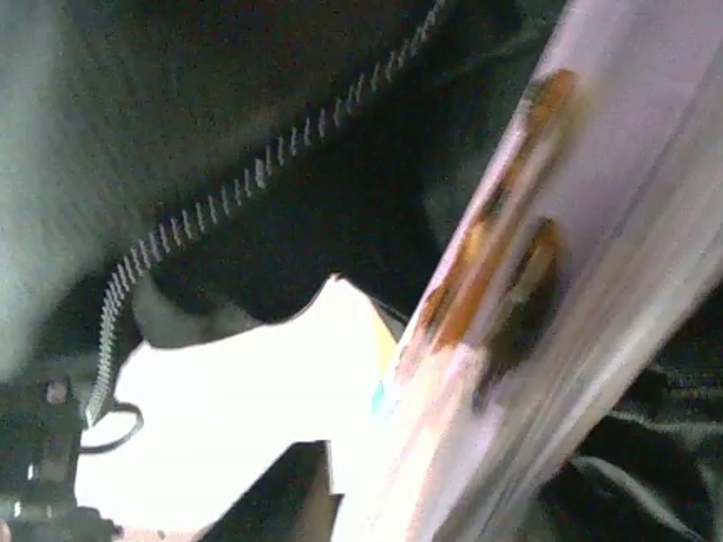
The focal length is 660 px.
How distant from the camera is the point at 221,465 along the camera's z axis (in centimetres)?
97.8

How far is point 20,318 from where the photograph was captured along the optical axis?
15.6 cm

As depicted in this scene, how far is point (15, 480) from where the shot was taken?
23.4cm

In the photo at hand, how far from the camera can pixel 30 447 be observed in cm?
24.0

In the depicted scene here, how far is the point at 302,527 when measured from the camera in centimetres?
7.6

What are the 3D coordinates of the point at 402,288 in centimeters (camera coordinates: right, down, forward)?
(1.5, 0.6, 23.3)

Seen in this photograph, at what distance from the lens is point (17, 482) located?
235mm

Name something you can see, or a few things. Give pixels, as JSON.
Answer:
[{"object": "book", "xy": [630, 179]}]

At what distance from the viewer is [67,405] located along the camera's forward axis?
0.797ft

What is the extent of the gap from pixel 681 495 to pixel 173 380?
888 mm

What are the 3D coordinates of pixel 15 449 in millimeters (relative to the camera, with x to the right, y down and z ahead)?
(-119, 61, 237)

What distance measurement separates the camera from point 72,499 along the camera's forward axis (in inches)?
9.60
